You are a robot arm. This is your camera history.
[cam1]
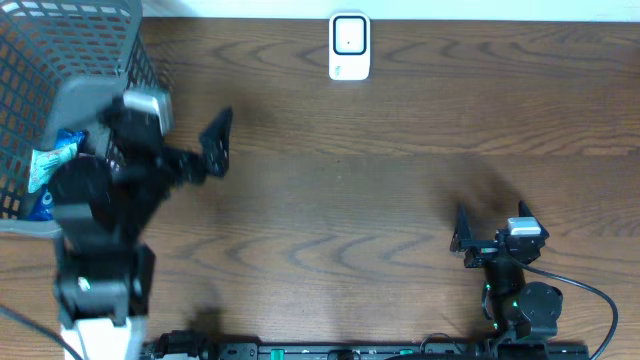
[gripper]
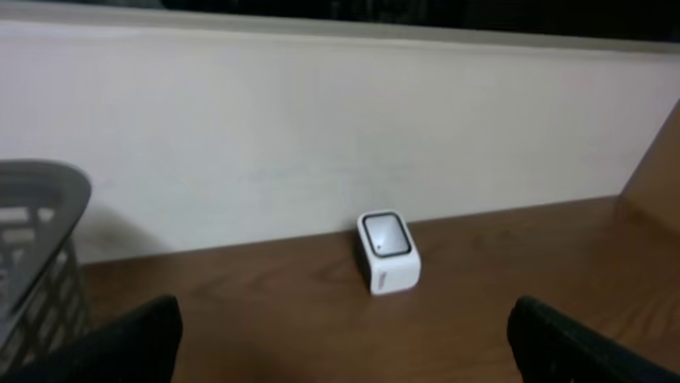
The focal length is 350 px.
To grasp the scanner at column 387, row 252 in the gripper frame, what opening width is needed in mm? To grasp the scanner at column 387, row 252 in the gripper frame, the gripper must open about 94 mm.
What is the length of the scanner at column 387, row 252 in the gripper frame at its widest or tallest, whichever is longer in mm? Lengthwise, the scanner at column 387, row 252 in the gripper frame comes in at around 136 mm.
